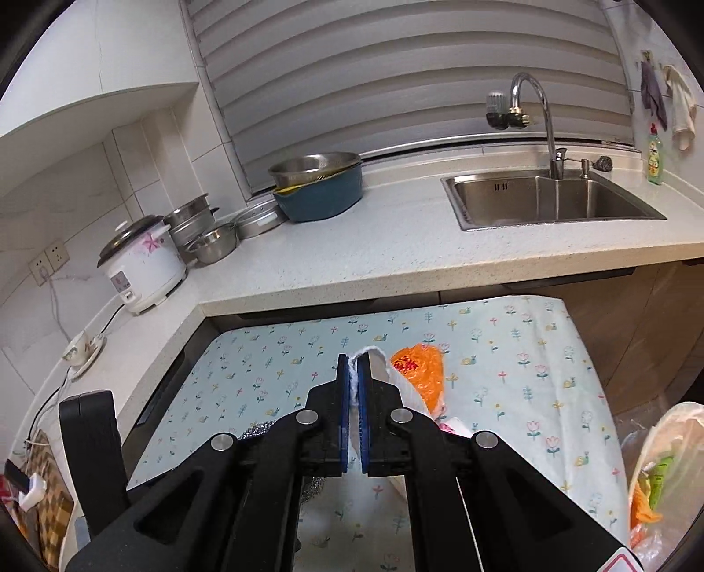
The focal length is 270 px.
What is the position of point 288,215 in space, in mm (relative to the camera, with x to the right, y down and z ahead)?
(-192, -237, 765)

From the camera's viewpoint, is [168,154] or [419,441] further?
[168,154]

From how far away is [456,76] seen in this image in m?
0.618

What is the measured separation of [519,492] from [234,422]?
0.389 m

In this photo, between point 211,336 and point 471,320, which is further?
point 211,336

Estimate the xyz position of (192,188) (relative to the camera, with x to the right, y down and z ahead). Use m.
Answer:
(-0.690, -0.463, 0.959)

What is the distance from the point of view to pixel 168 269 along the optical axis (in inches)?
24.88

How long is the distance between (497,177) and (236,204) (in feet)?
3.203

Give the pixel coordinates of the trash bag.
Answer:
(660, 474)

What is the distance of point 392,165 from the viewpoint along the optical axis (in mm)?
829

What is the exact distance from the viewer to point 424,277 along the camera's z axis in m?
0.399

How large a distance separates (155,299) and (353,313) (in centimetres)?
56.2

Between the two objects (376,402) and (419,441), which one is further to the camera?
(376,402)

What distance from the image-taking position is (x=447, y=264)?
38.6 cm

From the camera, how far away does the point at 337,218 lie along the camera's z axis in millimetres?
700

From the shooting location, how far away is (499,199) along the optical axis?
72.6 cm

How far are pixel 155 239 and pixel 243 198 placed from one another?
1.599 feet

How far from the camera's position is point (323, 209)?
70.2cm
